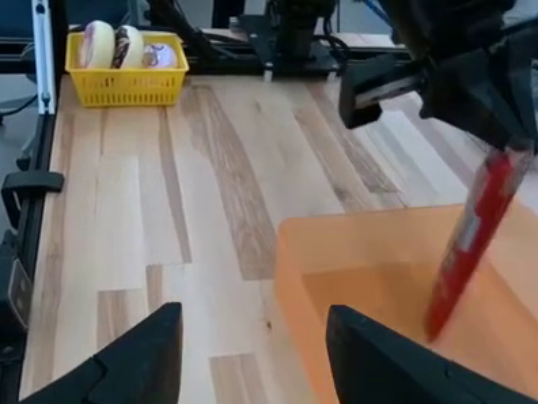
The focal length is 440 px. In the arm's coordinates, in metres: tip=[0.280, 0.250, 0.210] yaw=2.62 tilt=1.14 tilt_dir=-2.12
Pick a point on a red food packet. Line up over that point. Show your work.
Red food packet: pixel (466, 245)
Where the gripper would land: below the image
Error right in the image ≈ 0.179 m
Error up in the image ≈ 0.160 m
Image right, in the arm's axes = (cos(yaw), sin(yaw)) = (cos(2.62), sin(2.62)) = (-0.867, 0.498)
Image up, in the arm's axes = (-sin(yaw), cos(yaw)) = (-0.498, -0.867)
Move = error right * image right + error up * image up = 0.179 * (-0.867, 0.498) + 0.160 * (-0.498, -0.867) = (-0.235, -0.050) m
Goal = tip + move = (0.280, 0.250) + (-0.235, -0.050) = (0.045, 0.200) m
Length of the move = sqrt((-0.235)^2 + (-0.050)^2) = 0.240 m
Already lined up (within 0.02 m)? 0.240 >= 0.02, so no
